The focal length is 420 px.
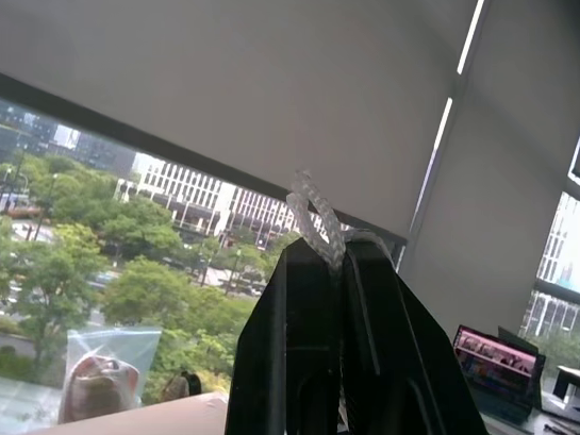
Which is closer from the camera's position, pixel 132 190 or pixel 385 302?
pixel 385 302

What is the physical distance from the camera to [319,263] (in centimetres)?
8.0

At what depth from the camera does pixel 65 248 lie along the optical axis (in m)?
0.875

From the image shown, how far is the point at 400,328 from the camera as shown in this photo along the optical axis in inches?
2.57

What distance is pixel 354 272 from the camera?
74 mm

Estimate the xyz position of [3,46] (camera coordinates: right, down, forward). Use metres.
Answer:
(-0.465, -0.279, 0.669)

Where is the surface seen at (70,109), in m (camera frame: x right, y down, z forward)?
(-0.403, -0.200, 0.762)

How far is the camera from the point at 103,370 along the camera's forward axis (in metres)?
0.857

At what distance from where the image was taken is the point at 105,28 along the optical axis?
764 millimetres

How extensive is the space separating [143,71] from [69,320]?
1.811 feet

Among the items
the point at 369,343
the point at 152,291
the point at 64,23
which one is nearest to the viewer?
the point at 369,343

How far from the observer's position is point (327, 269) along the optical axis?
3.08 inches

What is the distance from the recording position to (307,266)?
0.257 feet

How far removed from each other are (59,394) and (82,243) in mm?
325

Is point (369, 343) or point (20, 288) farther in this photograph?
point (20, 288)

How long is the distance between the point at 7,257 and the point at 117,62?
44.2 centimetres

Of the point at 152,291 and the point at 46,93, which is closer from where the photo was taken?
the point at 46,93

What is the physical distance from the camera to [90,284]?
3.002 feet

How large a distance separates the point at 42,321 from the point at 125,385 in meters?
0.221

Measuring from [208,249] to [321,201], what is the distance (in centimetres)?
99.7

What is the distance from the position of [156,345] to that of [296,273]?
40.74 inches

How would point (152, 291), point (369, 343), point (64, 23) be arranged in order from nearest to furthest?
point (369, 343)
point (64, 23)
point (152, 291)

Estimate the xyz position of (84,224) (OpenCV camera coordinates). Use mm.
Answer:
(-438, 16, 889)
